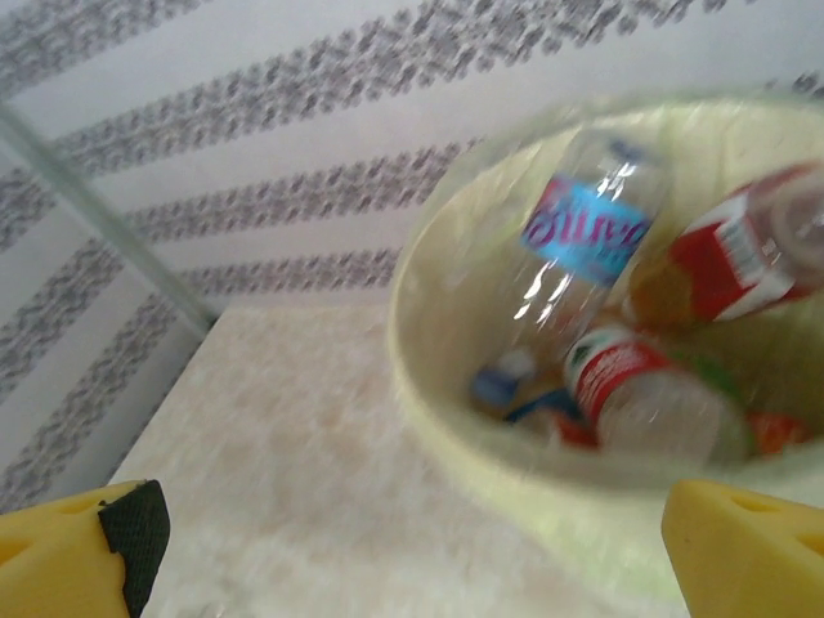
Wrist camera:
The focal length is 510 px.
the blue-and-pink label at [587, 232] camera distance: 30.2 centimetres
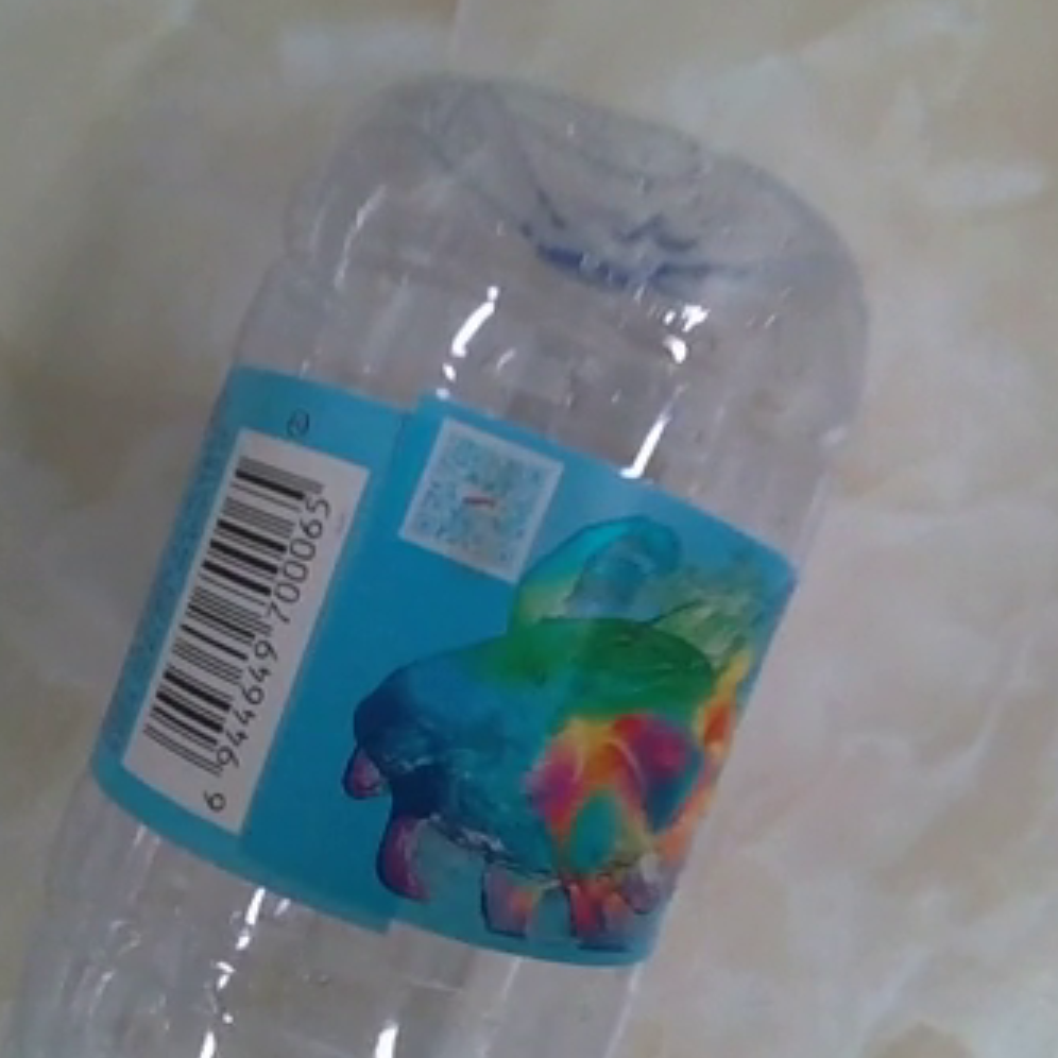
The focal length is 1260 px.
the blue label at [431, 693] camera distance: 11.7 centimetres
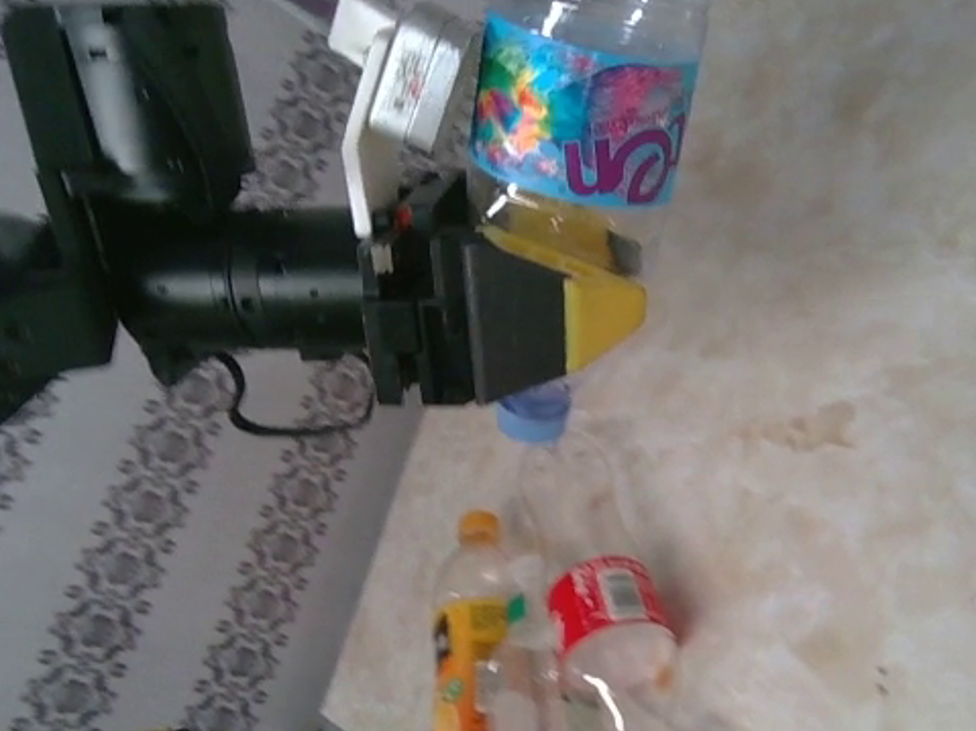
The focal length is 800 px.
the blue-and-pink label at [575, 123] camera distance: 25.2 centimetres
